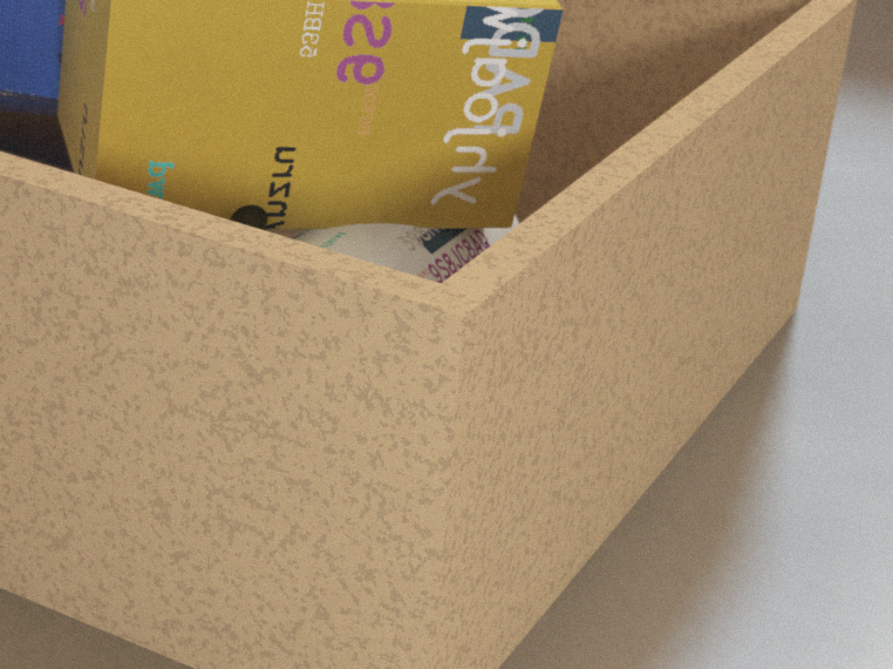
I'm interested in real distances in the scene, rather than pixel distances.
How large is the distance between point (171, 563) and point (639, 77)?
0.961 ft

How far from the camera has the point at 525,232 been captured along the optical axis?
1.362 ft

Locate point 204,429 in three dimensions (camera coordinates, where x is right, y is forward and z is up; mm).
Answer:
(-57, 420, -22)

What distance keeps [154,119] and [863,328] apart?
0.292 meters

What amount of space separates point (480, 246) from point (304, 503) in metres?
0.163

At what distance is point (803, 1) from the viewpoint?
2.012 feet

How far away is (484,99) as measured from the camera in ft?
1.720

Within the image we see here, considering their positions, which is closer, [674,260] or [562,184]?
[674,260]

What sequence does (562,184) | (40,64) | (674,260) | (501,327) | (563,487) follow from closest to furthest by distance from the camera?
(501,327) < (563,487) < (674,260) < (40,64) < (562,184)

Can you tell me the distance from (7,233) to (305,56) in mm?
111

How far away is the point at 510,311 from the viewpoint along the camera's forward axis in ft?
1.305

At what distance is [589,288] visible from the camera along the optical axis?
1.453 ft

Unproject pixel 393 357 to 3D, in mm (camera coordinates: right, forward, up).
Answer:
(-11, 386, -5)

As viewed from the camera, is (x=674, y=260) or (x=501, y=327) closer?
(x=501, y=327)

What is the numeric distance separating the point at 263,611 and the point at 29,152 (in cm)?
35.7

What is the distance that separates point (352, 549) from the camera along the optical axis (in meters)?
0.413

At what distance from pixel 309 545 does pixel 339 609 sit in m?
0.017

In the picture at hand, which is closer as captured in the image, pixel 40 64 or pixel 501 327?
pixel 501 327

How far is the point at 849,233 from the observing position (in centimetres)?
73.8

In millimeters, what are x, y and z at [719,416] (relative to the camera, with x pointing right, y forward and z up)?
(90, 591, -27)

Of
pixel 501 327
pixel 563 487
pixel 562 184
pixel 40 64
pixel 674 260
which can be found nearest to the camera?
pixel 501 327

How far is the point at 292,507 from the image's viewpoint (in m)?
0.417

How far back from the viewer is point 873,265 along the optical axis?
71.1cm
